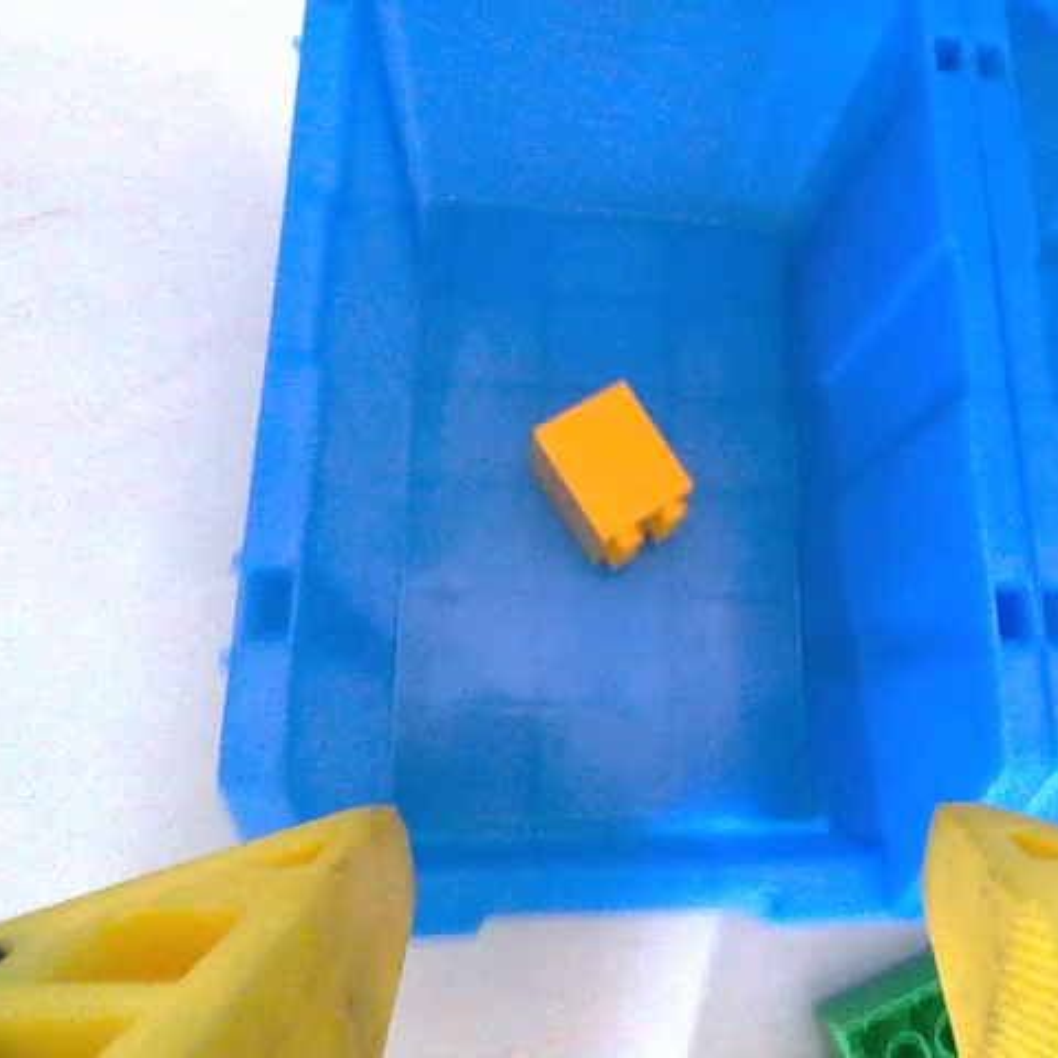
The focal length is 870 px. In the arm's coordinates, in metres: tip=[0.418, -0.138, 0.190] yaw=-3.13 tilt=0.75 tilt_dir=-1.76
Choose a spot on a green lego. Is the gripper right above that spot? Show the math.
Green lego: pixel (889, 1015)
Where the gripper would land: (562, 809)
Gap right in the image ~ 0.090 m
Gap up in the image ~ -0.056 m
Image right, in the arm's axes = (cos(yaw), sin(yaw)) = (cos(-3.13), sin(-3.13)) = (-1.000, -0.012)
Image up, in the arm's axes = (-sin(yaw), cos(yaw)) = (0.012, -1.000)
Move = gap right * image right + gap up * image up = 0.090 * (-1.000, -0.012) + (-0.056) * (0.012, -1.000) = (-0.091, 0.055) m
Goal = tip + move = (0.418, -0.138) + (-0.091, 0.055) = (0.327, -0.083) m
Distance to move = sqrt((-0.091)**2 + 0.055**2) = 0.106 m
Lined up (within 0.02 m)? 0.106 >= 0.02, so no
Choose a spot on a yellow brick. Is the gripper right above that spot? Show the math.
Yellow brick: pixel (611, 472)
Where the gripper would land: (562, 809)
Gap right in the image ~ 0.010 m
Gap up in the image ~ 0.092 m
Image right, in the arm's axes = (cos(yaw), sin(yaw)) = (cos(-3.13), sin(-3.13)) = (-1.000, -0.012)
Image up, in the arm's axes = (-sin(yaw), cos(yaw)) = (0.012, -1.000)
Move = gap right * image right + gap up * image up = 0.010 * (-1.000, -0.012) + 0.092 * (0.012, -1.000) = (-0.009, -0.092) m
Goal = tip + move = (0.418, -0.138) + (-0.009, -0.092) = (0.409, -0.230) m
Distance to move = sqrt((-0.009)**2 + (-0.092)**2) = 0.092 m
Lined up (within 0.02 m)? 0.092 >= 0.02, so no
